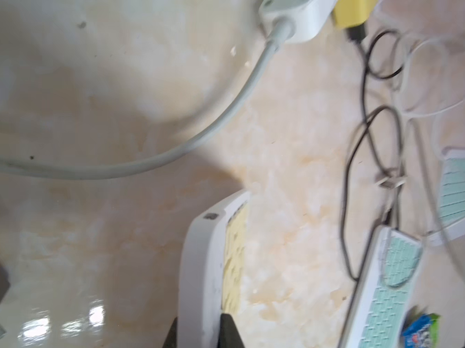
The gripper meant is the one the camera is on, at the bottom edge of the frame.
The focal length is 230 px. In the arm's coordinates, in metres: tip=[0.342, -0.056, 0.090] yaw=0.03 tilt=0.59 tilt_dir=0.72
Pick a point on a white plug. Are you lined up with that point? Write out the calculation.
White plug: at (306, 13)
Where the gripper would land: (150, 264)
Offset right in the picture ≈ 0.096 m
Offset up in the picture ≈ 0.156 m
Picture right, in the arm's axes = (cos(yaw), sin(yaw)) = (cos(0.03), sin(0.03)) = (1.000, 0.030)
Picture up, in the arm's axes = (-sin(yaw), cos(yaw)) = (-0.030, 1.000)
Move = offset right × picture right + offset up × picture up = 0.096 × (1.000, 0.030) + 0.156 × (-0.030, 1.000) = (0.091, 0.159) m
Goal = tip + move = (0.342, -0.056) + (0.091, 0.159) = (0.433, 0.103) m
Length of the move = √(0.091² + 0.159²) = 0.183 m
Lined up (within 0.02 m)? 0.183 ≥ 0.02, so no
